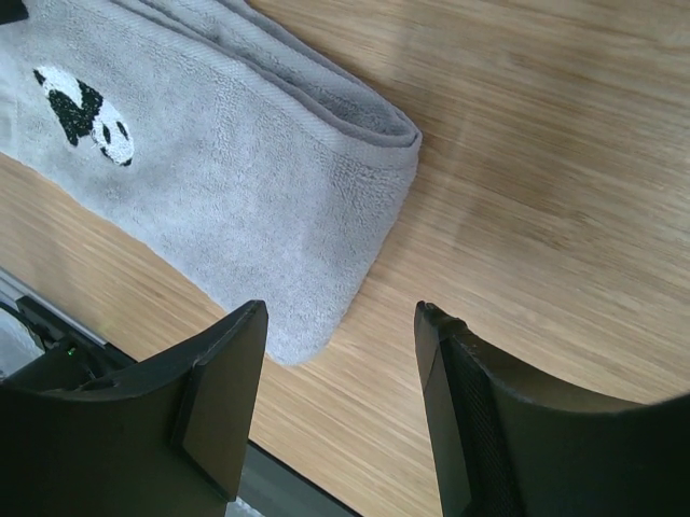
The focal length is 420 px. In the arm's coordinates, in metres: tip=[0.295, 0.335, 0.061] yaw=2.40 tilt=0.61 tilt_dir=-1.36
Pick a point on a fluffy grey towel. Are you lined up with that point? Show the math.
Fluffy grey towel: at (185, 119)
Spot straight below the gripper: (392, 253)
Offset right in the image ≈ -0.096 m
Offset up in the image ≈ 0.049 m
Image right, in the arm's axes = (cos(yaw), sin(yaw)) = (cos(2.40), sin(2.40)) = (-0.737, 0.675)
Image up, in the arm's axes = (-sin(yaw), cos(yaw)) = (-0.675, -0.737)
Move = offset right × image right + offset up × image up = -0.096 × (-0.737, 0.675) + 0.049 × (-0.675, -0.737) = (0.038, -0.101) m
Target = tip + move = (0.295, 0.335) + (0.038, -0.101) = (0.333, 0.234) m
Length of the move = √(0.038² + (-0.101)²) = 0.108 m
Lined up (within 0.02 m)? 0.108 ≥ 0.02, so no
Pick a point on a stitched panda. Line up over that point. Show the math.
Stitched panda: at (84, 113)
Spot straight below the gripper: (392, 253)
Offset right in the image ≈ -0.166 m
Offset up in the image ≈ 0.046 m
Image right, in the arm's axes = (cos(yaw), sin(yaw)) = (cos(2.40), sin(2.40)) = (-0.737, 0.675)
Image up, in the arm's axes = (-sin(yaw), cos(yaw)) = (-0.675, -0.737)
Move = offset right × image right + offset up × image up = -0.166 × (-0.737, 0.675) + 0.046 × (-0.675, -0.737) = (0.091, -0.146) m
Target = tip + move = (0.295, 0.335) + (0.091, -0.146) = (0.386, 0.189) m
Length of the move = √(0.091² + (-0.146)²) = 0.172 m
Lined up to begin with (within 0.02 m)? 0.172 ≥ 0.02, so no
